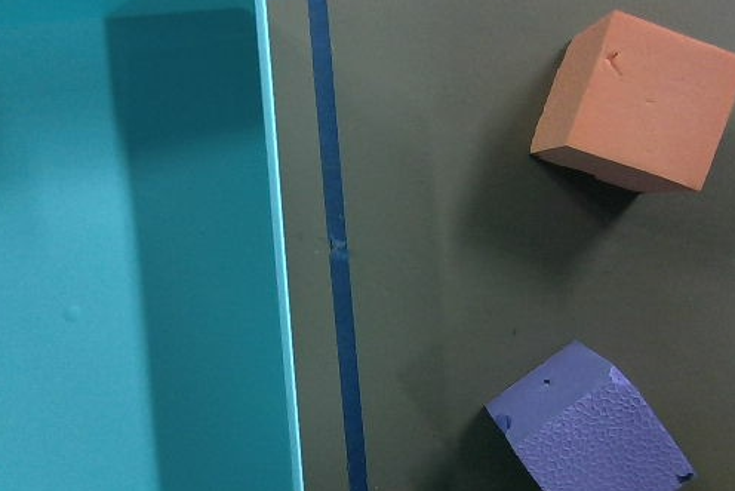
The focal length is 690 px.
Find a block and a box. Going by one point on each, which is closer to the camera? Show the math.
Block: at (642, 100), depth ≈ 29.7 cm
Box: at (68, 419), depth ≈ 36.9 cm
Depths: 29.7 < 36.9
Closer to the camera: block
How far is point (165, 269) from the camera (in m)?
0.362
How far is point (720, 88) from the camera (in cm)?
29.6
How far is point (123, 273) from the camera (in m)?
0.363
